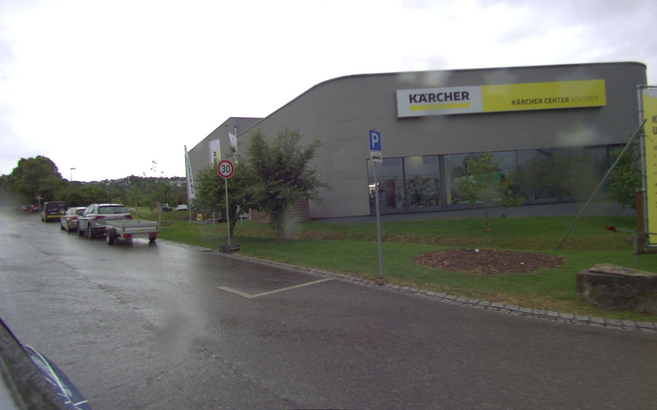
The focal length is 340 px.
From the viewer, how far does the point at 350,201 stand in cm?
1894

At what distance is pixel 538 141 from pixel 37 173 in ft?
248

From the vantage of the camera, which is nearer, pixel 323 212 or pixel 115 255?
pixel 115 255

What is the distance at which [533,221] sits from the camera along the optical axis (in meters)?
16.5

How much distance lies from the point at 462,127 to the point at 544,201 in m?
6.26

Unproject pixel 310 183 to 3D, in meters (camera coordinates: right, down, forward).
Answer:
(-0.50, -0.79, 13.50)

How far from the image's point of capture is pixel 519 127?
63.4 ft

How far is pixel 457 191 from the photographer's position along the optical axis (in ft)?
48.6

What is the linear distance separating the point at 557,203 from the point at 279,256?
57.4 ft

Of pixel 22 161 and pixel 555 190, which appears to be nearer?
pixel 555 190

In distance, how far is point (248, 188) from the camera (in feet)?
37.5

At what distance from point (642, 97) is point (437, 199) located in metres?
12.0

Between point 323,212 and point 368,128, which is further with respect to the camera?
point 323,212

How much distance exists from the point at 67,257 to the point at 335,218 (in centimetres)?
1228

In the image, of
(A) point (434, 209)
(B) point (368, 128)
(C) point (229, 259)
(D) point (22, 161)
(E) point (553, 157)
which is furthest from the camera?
(D) point (22, 161)

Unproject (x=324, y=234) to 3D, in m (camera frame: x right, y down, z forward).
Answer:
(0.06, 1.40, 16.14)

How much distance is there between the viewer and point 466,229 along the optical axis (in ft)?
49.7

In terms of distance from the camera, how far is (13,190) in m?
69.4

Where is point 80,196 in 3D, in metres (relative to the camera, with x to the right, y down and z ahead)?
(-25.12, -0.75, 35.33)

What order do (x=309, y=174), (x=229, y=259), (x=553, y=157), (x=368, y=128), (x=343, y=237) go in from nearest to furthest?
(x=368, y=128) < (x=229, y=259) < (x=309, y=174) < (x=343, y=237) < (x=553, y=157)

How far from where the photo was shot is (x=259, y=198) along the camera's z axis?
11264 mm

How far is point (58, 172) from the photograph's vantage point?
76.2 meters

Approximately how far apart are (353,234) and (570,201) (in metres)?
13.3
